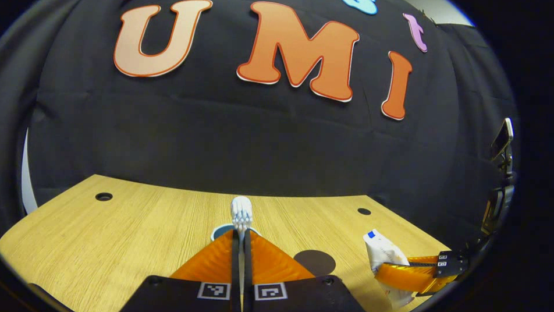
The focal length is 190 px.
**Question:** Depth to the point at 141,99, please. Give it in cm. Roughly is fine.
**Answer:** 45 cm.

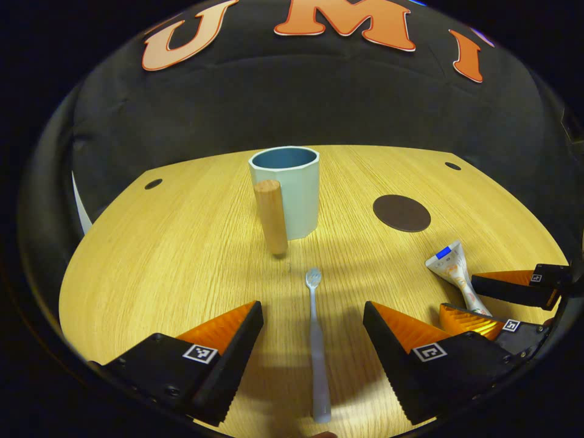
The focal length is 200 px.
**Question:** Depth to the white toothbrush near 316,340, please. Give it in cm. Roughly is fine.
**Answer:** 14 cm.

